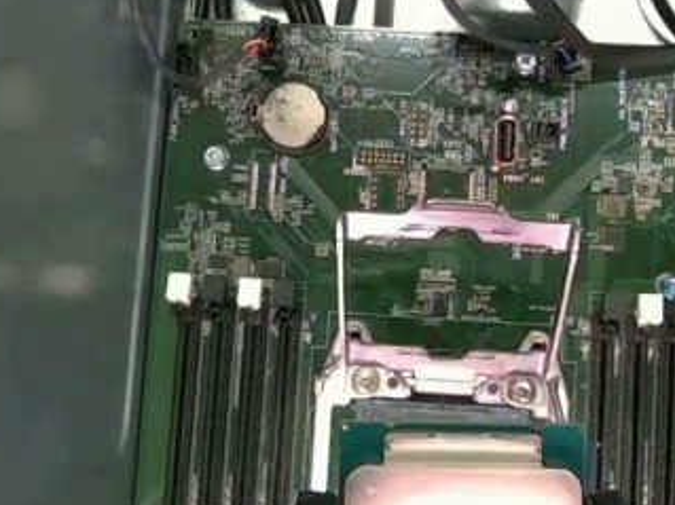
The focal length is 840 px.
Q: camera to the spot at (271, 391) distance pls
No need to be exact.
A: Roughly 0.26 meters.
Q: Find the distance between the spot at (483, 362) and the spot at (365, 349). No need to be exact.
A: Roughly 0.04 meters.
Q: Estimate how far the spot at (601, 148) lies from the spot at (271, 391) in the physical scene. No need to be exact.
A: Roughly 0.13 meters.
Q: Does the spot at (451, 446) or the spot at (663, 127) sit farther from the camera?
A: The spot at (663, 127).
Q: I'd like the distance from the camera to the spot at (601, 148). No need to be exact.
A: Roughly 0.25 meters.
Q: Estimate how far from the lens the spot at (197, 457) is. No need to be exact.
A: Roughly 0.26 meters.
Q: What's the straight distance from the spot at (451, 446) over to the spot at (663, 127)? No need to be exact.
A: Roughly 0.15 meters.
